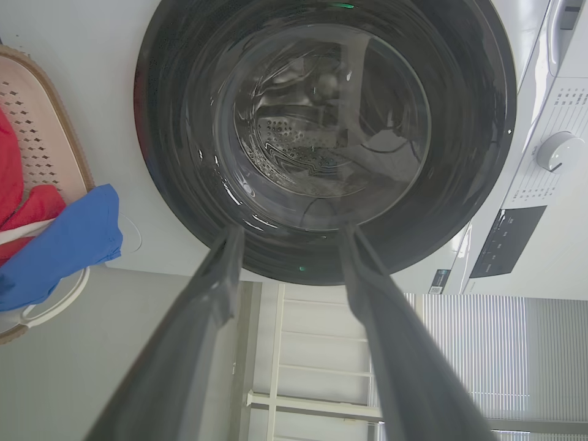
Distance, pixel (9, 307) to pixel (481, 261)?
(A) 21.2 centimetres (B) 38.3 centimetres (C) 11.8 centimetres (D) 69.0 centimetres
D
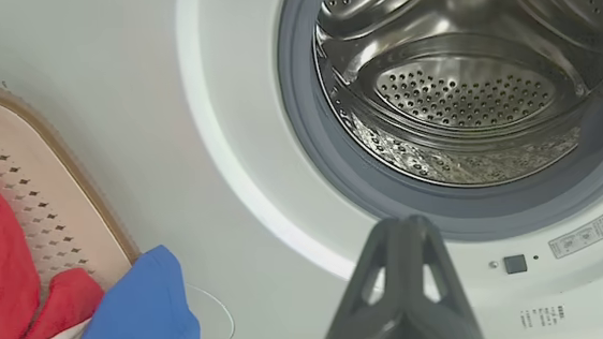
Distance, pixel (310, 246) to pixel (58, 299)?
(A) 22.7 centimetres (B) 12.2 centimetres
A
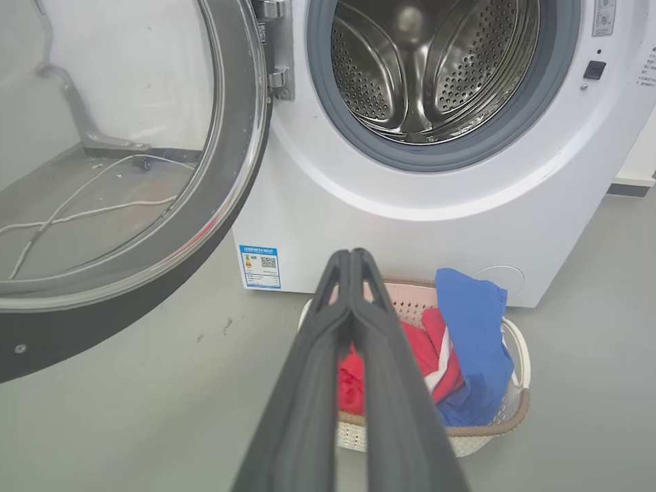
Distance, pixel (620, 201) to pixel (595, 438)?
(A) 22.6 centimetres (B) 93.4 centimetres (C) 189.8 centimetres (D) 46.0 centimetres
B
